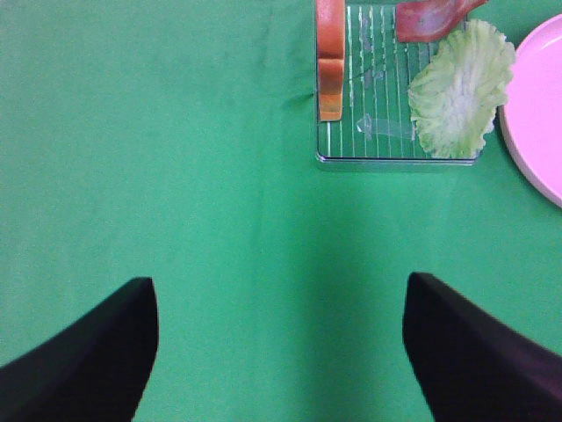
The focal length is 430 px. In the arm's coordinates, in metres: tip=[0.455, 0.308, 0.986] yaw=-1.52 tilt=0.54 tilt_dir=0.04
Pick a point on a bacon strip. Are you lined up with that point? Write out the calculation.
Bacon strip: at (430, 19)
Where the gripper would land: (269, 281)
Offset right in the image ≈ 0.153 m
Offset up in the image ≈ 0.253 m
Image right, in the arm's axes = (cos(yaw), sin(yaw)) = (cos(-1.52), sin(-1.52)) = (0.051, -0.999)
Image up, in the arm's axes = (-sin(yaw), cos(yaw)) = (0.999, 0.051)
Move = offset right × image right + offset up × image up = 0.153 × (0.051, -0.999) + 0.253 × (0.999, 0.051) = (0.261, -0.140) m
New position = tip + move = (0.455, 0.308) + (0.261, -0.140) = (0.716, 0.168) m
Length of the move = √(0.261² + (-0.140)²) = 0.296 m
Lined up (within 0.02 m)? 0.296 ≥ 0.02, so no
